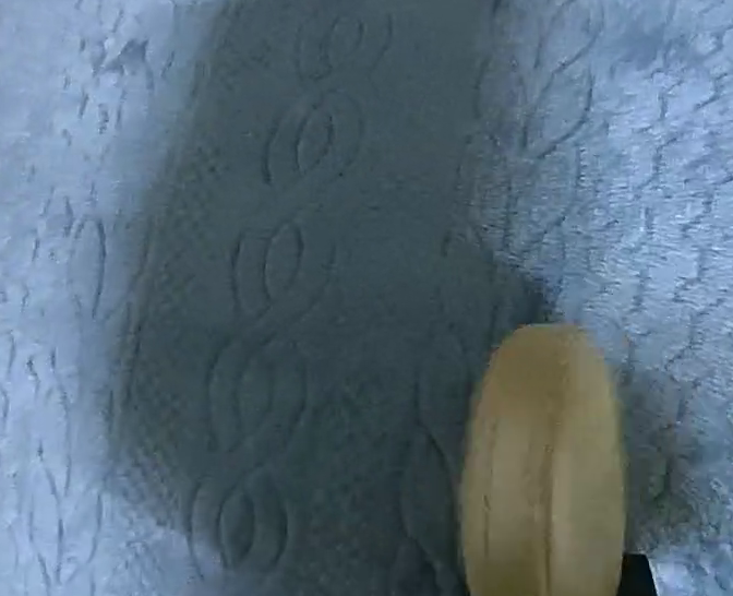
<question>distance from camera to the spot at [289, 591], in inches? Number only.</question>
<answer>5.1</answer>
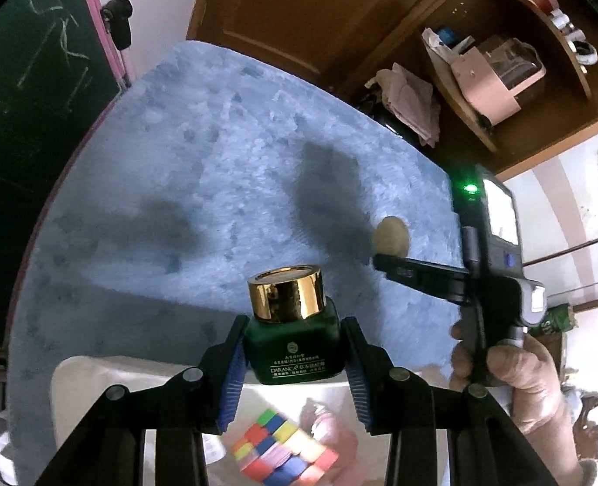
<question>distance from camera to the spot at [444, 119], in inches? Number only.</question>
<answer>35.9</answer>
